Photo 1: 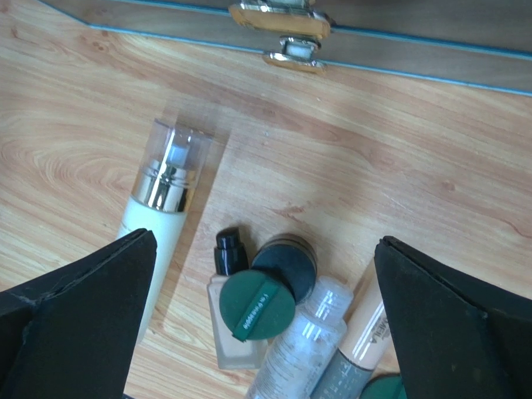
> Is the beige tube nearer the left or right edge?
Right.
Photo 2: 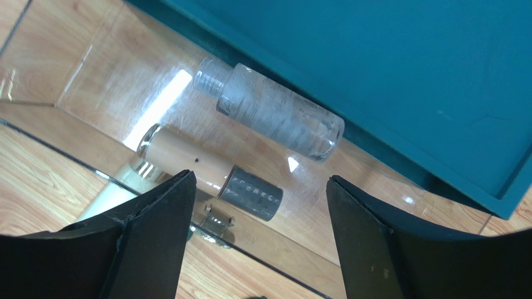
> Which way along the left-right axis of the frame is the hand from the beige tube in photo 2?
Right.
